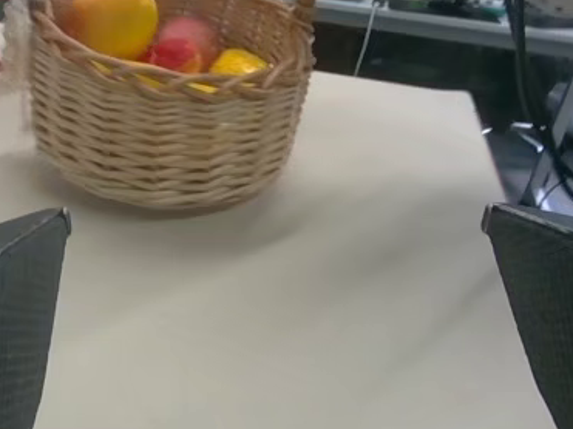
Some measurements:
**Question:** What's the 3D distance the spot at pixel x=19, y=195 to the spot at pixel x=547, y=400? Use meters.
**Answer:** 0.338

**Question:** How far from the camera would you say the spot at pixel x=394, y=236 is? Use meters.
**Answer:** 0.404

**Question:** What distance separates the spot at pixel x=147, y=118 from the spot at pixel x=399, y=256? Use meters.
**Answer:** 0.175

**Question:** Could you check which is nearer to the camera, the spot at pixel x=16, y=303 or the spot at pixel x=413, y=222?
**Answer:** spot at pixel x=16, y=303

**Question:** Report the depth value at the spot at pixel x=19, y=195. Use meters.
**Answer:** 0.360

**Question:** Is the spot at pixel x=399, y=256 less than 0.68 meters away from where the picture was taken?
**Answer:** Yes.

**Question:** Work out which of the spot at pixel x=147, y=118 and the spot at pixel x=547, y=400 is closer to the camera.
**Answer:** spot at pixel x=547, y=400

